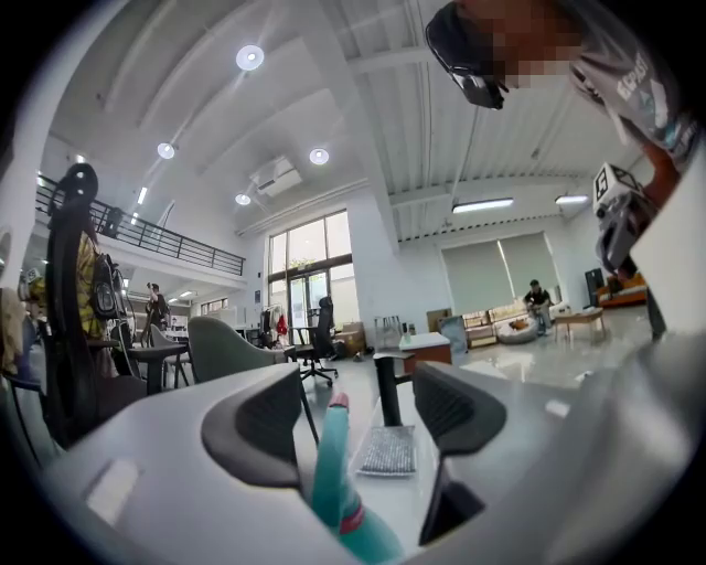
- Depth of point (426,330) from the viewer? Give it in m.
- 3.85 meters
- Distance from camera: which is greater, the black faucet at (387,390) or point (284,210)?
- Point (284,210)
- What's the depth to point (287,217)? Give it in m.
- 5.75 meters
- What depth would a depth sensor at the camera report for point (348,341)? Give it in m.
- 3.49 meters
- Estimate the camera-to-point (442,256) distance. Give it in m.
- 4.13 meters
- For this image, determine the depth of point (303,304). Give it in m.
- 5.26 meters
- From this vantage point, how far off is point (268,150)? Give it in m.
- 3.92 meters
